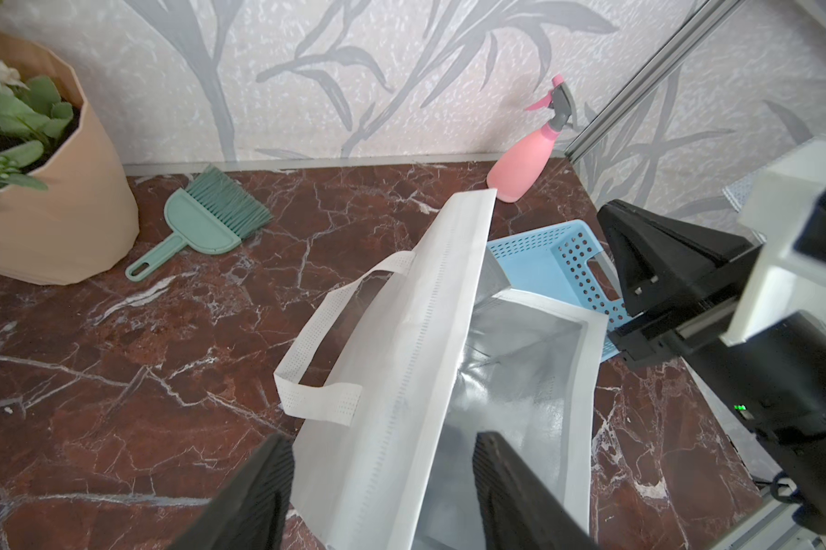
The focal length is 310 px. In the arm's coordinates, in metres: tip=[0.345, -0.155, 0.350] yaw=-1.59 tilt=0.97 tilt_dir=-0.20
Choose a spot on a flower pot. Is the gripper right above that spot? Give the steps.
Flower pot: pixel (55, 236)
Spot straight below the gripper: (344, 446)
Offset right in the image ≈ -0.275 m
Offset up in the image ≈ 0.174 m
Image right, in the arm's axes = (cos(yaw), sin(yaw)) = (cos(-1.59), sin(-1.59)) = (-0.019, -1.000)
Image up, in the arm's axes = (-sin(yaw), cos(yaw)) = (1.000, -0.019)
Move = offset right × image right + offset up × image up = -0.275 × (-0.019, -1.000) + 0.174 × (1.000, -0.019) = (0.179, 0.272) m
Target = tip + move = (0.345, -0.155) + (0.179, 0.272) = (0.524, 0.117) m
Distance to move = √(0.179² + 0.272²) = 0.326 m
Lined up (within 0.02 m)? 0.326 ≥ 0.02, so no
